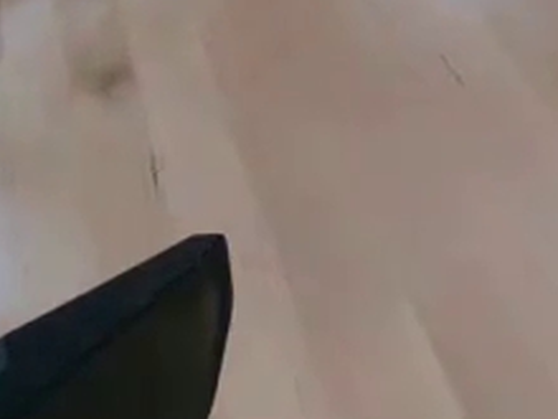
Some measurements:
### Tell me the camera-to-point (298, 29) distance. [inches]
18.1

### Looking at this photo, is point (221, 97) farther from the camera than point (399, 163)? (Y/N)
Y

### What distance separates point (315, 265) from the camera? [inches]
15.0

